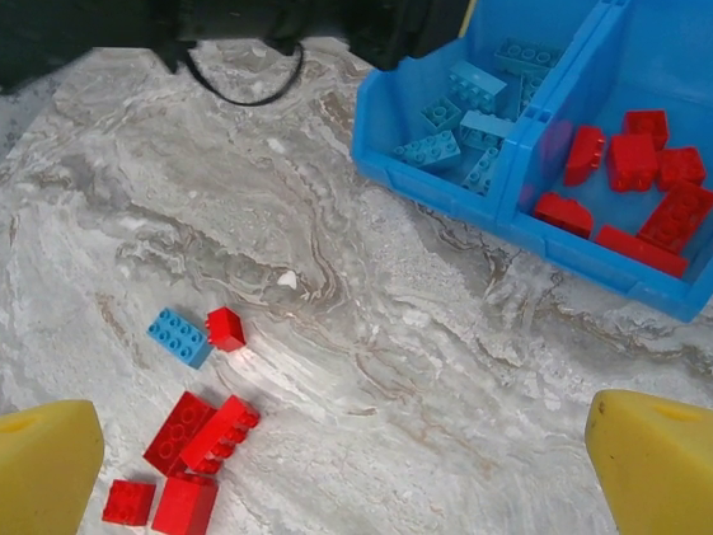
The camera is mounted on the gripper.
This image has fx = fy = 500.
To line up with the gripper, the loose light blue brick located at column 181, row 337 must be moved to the right in this image.
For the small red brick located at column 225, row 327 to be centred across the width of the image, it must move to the right.
